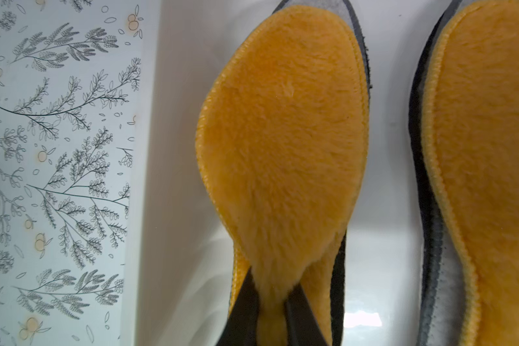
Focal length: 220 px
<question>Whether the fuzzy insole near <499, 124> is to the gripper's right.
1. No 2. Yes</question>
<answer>2.</answer>
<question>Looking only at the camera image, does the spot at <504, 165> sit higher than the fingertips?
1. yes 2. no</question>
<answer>1.</answer>
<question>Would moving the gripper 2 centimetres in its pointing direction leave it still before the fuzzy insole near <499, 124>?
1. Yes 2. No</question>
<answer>1.</answer>
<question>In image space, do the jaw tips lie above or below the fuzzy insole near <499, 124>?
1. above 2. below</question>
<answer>2.</answer>
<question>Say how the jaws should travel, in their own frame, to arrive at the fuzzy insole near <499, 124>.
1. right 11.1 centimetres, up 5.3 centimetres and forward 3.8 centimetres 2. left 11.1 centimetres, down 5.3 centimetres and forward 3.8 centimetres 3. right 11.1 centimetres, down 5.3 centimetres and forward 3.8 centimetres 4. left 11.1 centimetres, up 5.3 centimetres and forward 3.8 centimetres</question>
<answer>1.</answer>
